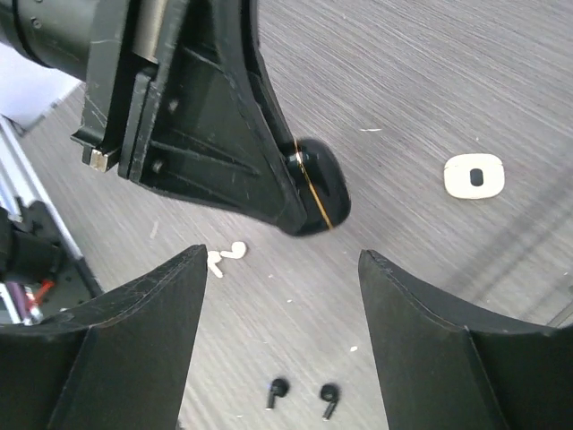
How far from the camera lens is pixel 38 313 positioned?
1.492 feet

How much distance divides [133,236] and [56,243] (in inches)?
4.61

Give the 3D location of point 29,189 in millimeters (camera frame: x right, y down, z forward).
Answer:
(-393, -38, 528)

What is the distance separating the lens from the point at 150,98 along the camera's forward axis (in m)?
0.130

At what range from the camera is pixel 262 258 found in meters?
0.394

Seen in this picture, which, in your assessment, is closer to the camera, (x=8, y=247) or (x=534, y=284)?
(x=534, y=284)

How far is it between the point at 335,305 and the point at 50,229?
1.331ft

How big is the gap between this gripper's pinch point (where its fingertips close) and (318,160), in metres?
0.050

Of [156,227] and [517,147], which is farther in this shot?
[156,227]

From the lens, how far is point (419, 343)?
0.083m

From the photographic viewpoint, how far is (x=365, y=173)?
1.281 feet

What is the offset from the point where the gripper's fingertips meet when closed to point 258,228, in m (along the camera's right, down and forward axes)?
(-0.031, -0.001, 0.257)

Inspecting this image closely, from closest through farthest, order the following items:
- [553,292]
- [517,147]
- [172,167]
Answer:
[172,167], [553,292], [517,147]

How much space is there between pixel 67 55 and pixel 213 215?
0.982 ft

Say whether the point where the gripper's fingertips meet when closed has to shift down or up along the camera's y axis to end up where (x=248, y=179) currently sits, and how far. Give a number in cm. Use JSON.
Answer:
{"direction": "up", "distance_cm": 3.4}

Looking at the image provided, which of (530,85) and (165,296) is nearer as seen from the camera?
(165,296)

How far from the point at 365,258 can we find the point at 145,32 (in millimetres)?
118

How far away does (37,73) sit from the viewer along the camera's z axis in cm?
58.5

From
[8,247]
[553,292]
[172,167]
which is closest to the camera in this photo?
[172,167]

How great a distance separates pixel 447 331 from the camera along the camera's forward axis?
68 mm

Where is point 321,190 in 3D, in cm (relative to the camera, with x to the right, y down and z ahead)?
(1.7, -1.2, 17.1)

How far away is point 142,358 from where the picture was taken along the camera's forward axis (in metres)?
0.086

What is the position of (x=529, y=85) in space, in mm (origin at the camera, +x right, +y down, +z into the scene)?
(257, -137, 369)

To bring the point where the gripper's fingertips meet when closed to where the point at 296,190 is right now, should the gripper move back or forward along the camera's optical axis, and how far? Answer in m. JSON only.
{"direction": "forward", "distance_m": 0.021}

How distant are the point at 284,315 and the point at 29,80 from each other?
1.931 ft

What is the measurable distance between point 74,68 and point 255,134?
77 millimetres

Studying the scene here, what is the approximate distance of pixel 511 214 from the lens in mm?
338
